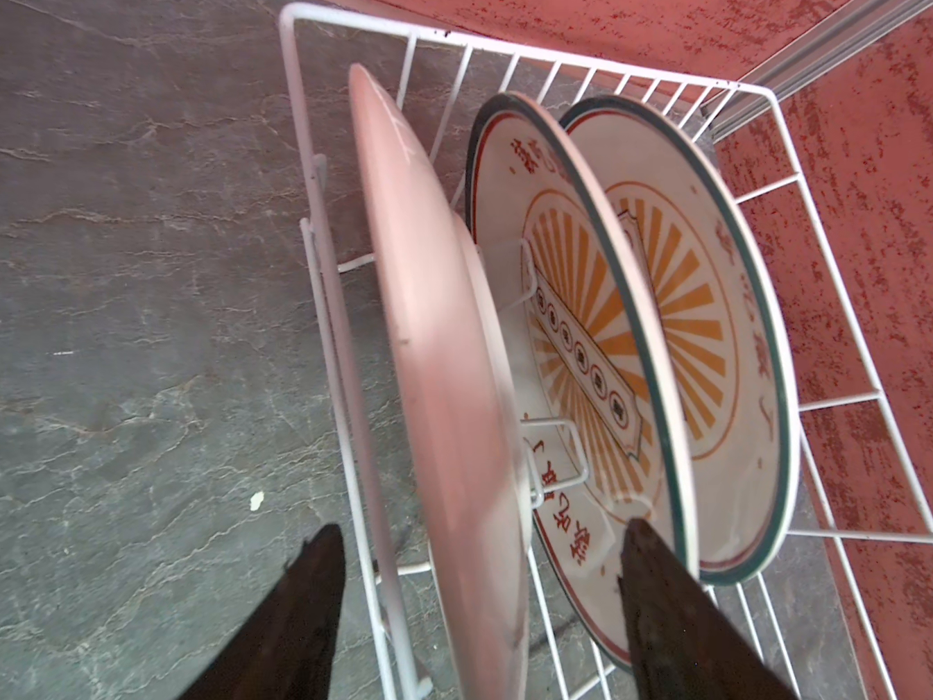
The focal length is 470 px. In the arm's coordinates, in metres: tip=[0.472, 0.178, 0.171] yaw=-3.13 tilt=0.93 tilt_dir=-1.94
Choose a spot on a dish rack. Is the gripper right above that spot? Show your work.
Dish rack: at (405, 686)
Where the gripper would land: (327, 513)
Gap right in the picture ≈ 0.004 m
Gap up in the picture ≈ -0.033 m
Picture right, in the arm's axes = (cos(yaw), sin(yaw)) = (cos(-3.13), sin(-3.13)) = (-1.000, -0.012)
Picture up, in the arm's axes = (-sin(yaw), cos(yaw)) = (0.012, -1.000)
Move = gap right × picture right + gap up × picture up = 0.004 × (-1.000, -0.012) + (-0.033) × (0.012, -1.000) = (-0.004, 0.033) m
New position = tip + move = (0.472, 0.178) + (-0.004, 0.033) = (0.468, 0.211) m
Distance to move = √((-0.004)² + 0.033²) = 0.033 m
Lined up (within 0.02 m)? 0.033 ≥ 0.02, so no
